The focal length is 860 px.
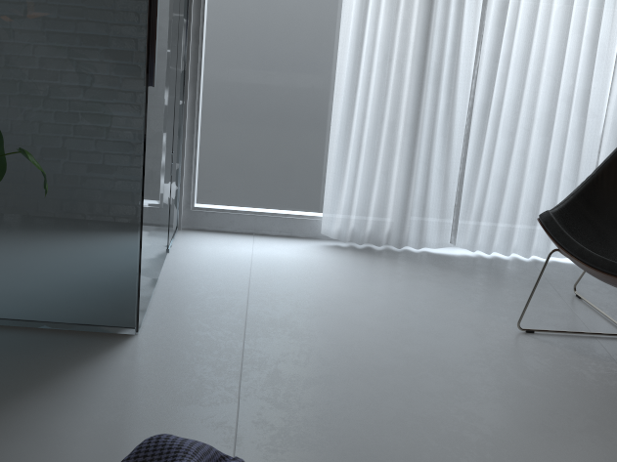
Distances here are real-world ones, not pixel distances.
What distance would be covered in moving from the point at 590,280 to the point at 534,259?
1.00 feet

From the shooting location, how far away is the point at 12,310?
286 centimetres

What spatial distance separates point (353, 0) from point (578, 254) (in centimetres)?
151

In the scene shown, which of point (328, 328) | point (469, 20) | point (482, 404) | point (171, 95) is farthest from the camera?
point (469, 20)

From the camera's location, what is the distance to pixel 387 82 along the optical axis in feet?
12.4

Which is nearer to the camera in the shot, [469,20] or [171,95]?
[171,95]

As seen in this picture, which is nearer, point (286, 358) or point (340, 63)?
point (286, 358)

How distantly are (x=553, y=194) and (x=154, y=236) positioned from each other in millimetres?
1874

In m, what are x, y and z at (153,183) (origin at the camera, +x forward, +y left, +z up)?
(2.97, 0.54, 0.17)

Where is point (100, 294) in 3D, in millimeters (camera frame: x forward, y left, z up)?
(2849, 689, -210)

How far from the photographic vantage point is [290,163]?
402 cm

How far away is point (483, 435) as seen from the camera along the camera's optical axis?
8.10 feet

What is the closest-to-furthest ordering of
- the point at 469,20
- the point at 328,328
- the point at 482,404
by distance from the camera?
1. the point at 482,404
2. the point at 328,328
3. the point at 469,20

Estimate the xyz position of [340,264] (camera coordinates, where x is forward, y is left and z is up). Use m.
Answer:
(3.76, -0.14, -0.14)

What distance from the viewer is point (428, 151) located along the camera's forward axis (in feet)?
12.7

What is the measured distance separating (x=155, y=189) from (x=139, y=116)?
17.8 inches

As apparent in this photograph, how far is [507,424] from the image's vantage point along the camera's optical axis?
8.34ft

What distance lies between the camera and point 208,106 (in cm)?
393

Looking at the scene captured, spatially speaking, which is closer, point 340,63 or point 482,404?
point 482,404

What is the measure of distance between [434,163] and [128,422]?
2.08 m

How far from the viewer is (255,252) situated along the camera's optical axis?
381 centimetres

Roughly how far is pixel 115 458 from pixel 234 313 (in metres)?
1.02

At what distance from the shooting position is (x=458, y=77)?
382 cm
